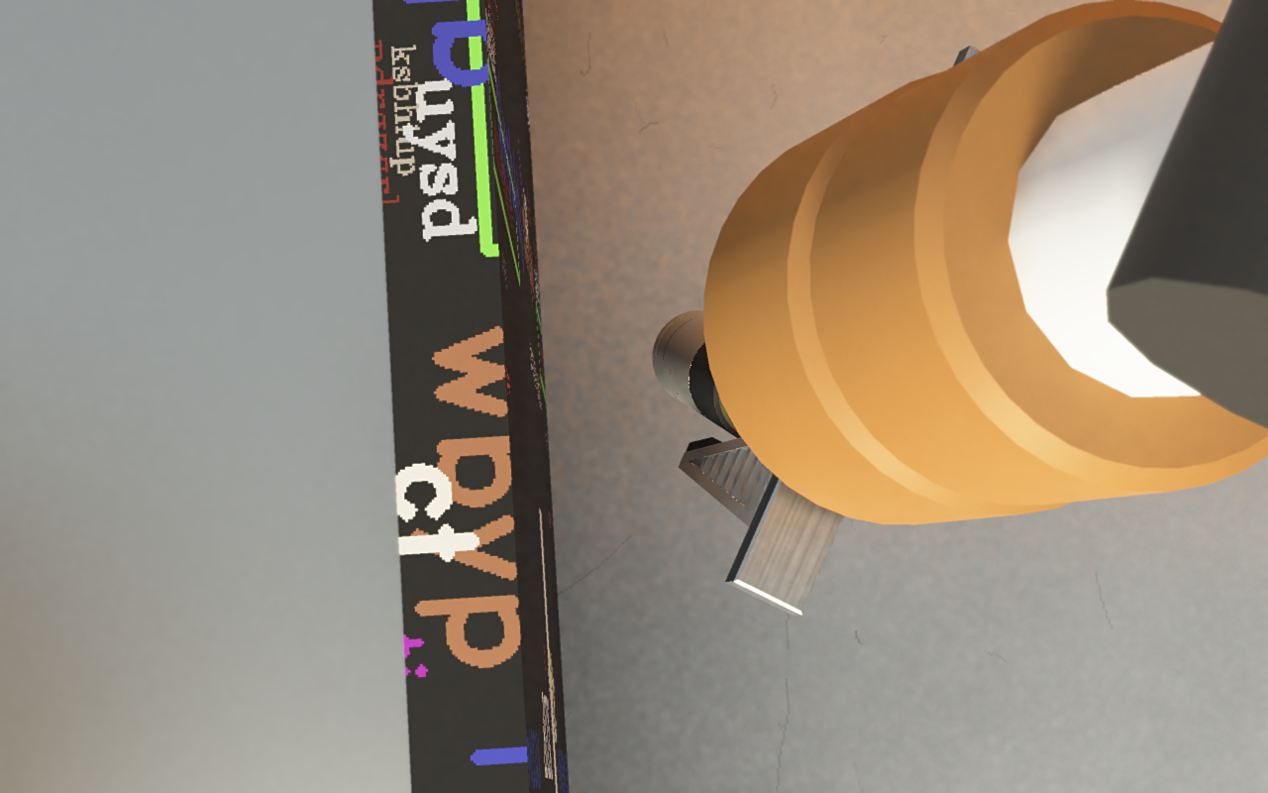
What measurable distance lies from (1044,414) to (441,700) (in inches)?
5.35

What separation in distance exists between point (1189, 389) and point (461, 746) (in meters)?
0.153

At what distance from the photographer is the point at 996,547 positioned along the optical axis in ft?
2.287

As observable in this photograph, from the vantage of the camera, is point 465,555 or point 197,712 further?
point 197,712

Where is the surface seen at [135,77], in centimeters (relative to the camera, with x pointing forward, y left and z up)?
(163.5, 32.5, 20.8)

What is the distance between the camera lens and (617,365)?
0.705 metres

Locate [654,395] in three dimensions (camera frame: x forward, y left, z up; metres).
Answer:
(0.704, -0.006, 0.000)

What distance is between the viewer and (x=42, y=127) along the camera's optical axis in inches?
64.16

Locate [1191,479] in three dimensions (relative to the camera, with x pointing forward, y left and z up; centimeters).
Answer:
(34.4, -7.6, -1.1)

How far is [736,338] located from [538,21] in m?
0.329

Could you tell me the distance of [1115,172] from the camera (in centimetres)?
30.9

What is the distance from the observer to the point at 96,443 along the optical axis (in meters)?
1.597

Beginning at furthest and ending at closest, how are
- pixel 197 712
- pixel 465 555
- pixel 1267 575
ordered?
pixel 197 712
pixel 1267 575
pixel 465 555

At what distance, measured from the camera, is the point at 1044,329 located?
0.337 metres

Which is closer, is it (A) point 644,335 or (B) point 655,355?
(B) point 655,355

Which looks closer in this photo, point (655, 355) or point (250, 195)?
point (655, 355)

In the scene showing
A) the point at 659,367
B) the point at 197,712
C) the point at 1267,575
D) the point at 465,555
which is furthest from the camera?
the point at 197,712

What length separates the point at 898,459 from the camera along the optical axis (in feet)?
1.242

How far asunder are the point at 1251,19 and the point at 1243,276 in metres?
0.034

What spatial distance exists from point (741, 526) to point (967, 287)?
366 mm

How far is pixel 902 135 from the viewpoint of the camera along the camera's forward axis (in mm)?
354

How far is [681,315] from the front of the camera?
55.9cm

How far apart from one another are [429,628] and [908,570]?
0.947ft
